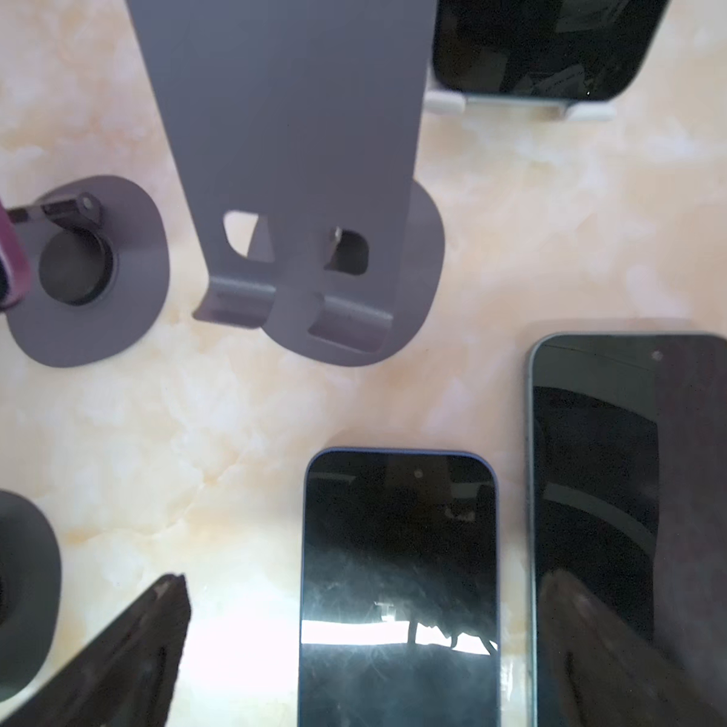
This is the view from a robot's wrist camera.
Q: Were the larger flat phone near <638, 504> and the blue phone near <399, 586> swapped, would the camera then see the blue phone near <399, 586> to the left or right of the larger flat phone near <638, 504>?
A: right
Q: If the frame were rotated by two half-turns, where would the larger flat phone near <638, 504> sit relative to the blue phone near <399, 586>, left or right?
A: right
